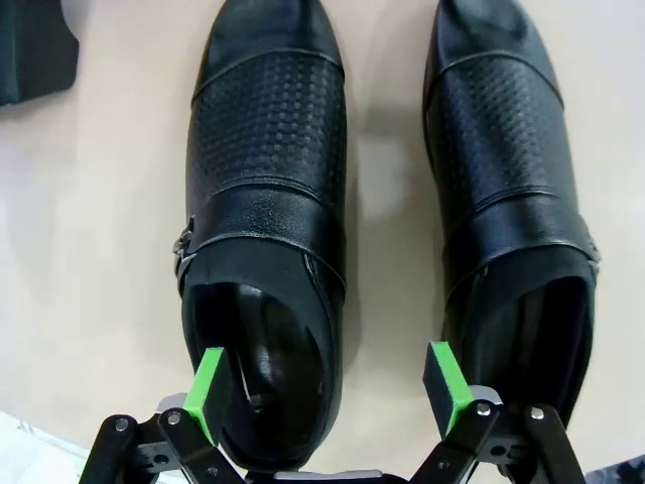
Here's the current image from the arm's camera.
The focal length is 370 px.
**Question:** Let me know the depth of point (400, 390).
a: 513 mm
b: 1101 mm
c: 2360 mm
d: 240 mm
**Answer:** d

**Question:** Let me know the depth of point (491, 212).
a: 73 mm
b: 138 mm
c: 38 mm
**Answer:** b

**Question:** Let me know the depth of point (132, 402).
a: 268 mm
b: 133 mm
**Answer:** a

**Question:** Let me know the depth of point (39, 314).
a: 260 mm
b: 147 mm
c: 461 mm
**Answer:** a

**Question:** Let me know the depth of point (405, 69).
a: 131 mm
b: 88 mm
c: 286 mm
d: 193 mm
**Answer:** d

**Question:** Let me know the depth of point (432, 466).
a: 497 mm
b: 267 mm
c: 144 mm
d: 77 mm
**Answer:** d

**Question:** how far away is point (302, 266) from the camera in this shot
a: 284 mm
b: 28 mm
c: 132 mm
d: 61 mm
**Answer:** c

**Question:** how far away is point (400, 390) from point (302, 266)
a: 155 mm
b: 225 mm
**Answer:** a

